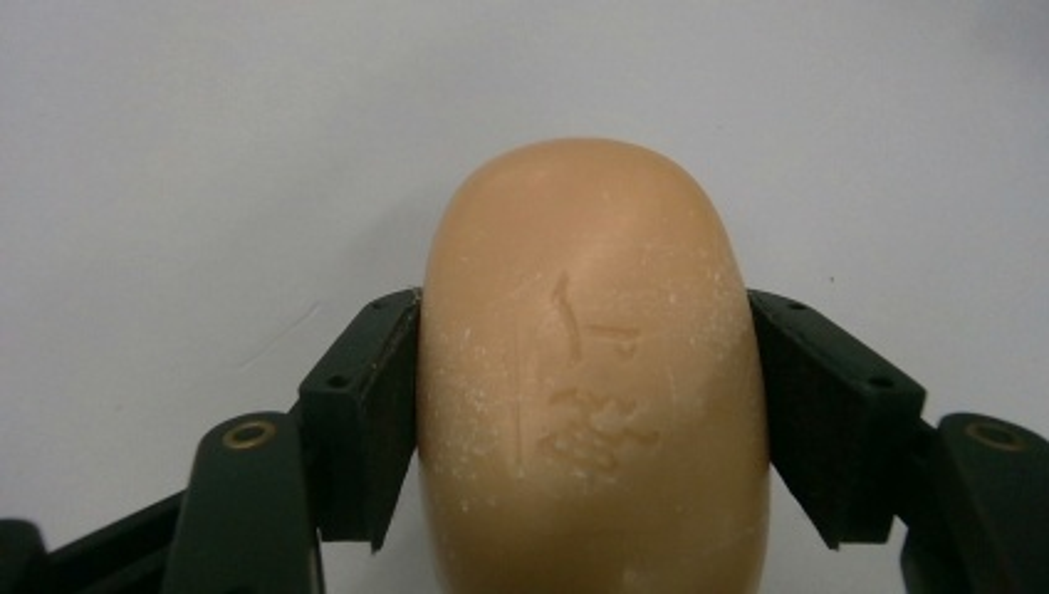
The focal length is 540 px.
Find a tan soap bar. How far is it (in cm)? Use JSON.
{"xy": [595, 441], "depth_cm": 6.9}
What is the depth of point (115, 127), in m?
0.161
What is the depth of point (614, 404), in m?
0.070
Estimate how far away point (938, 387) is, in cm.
13.6
